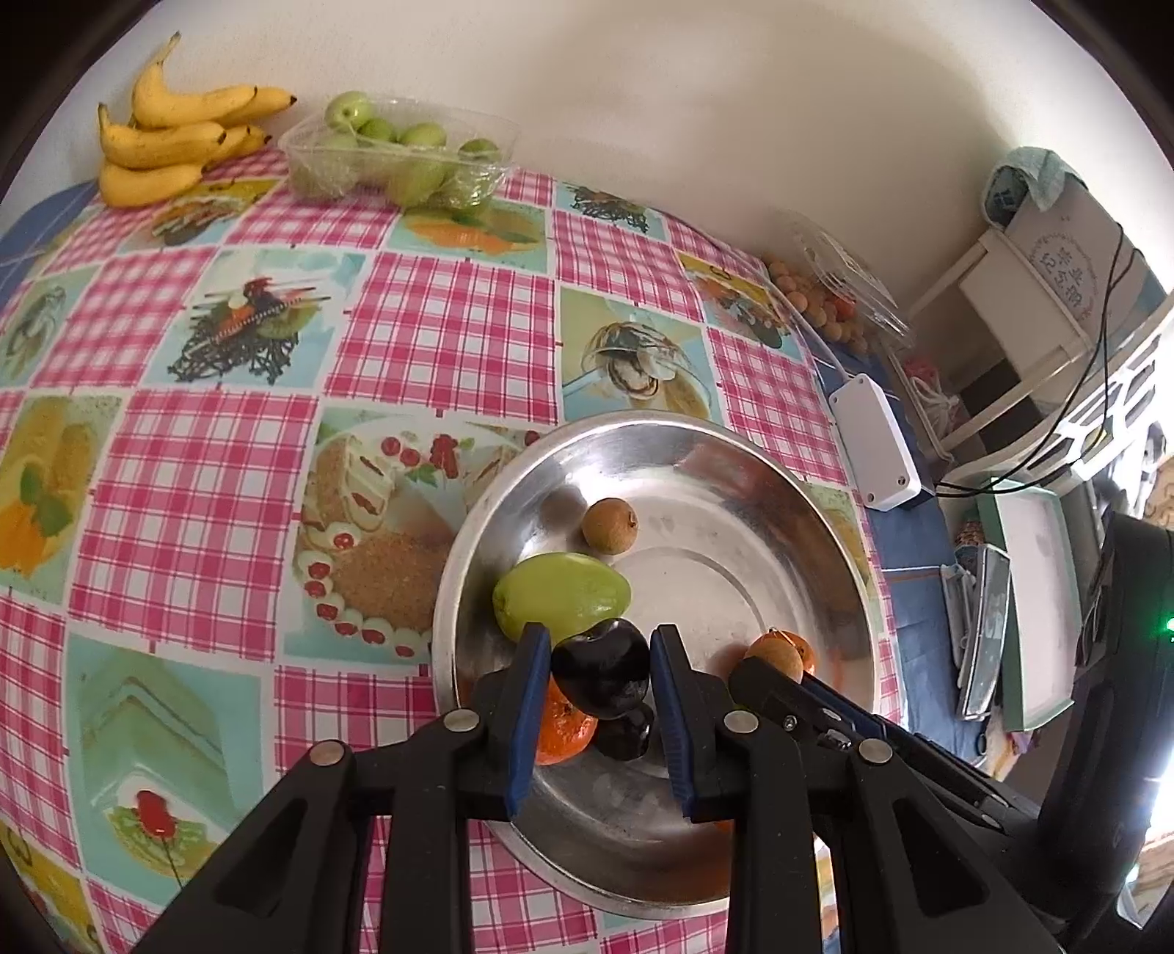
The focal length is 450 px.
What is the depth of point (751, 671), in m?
0.149
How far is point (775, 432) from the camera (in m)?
0.311
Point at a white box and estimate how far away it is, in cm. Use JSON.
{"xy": [877, 439], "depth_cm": 32.1}
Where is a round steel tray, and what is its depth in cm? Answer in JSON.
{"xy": [843, 557], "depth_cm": 23.5}
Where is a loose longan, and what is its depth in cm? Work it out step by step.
Location: (608, 525)
Edge pixels: (580, 527), (637, 527)
Size in pixels = 637 - 580 = 57 px
Actual size ≈ 2.5 cm
Depth = focal length · actual size / size in pixels = 450 · 2.5 / 57 = 19.7 cm
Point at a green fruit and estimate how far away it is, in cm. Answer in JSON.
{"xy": [560, 595], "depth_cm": 16.0}
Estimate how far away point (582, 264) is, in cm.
29.9
